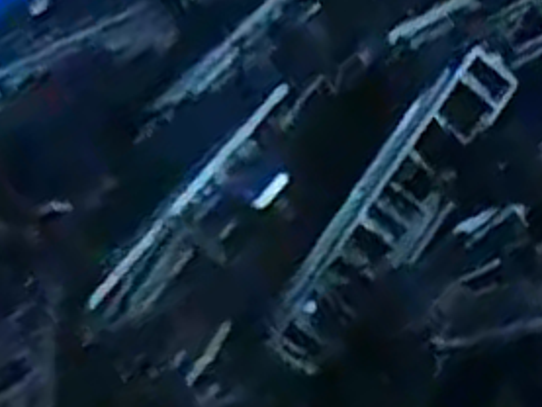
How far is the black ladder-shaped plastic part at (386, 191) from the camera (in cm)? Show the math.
Edge pixels: (504, 56), (290, 364)
Real size ≈ 7.8 cm
Size in pixels = √((504 - 290)² + (364 - 56)²) = 375 px
Focal length ≈ 1380 px
Depth = focal length × real size / size in pixels = 1380 × 7.8 / 375 = 28.7 cm
